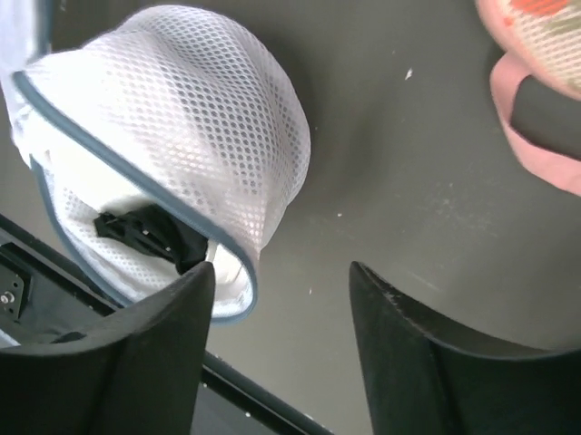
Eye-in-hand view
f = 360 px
> Which is further off, the spot at column 219, row 374 or the spot at column 503, row 297? Tell me briefly.
The spot at column 219, row 374.
> Determine the distance from the spot at column 577, row 92 to the spot at column 310, row 32. No need to be exact. Tell me briefly.
The distance is about 16 centimetres.
> Compute the depth of the spot at column 310, row 32 in camera coordinates. No need to be exact. Tell me briefly.
Looks like 24 centimetres.
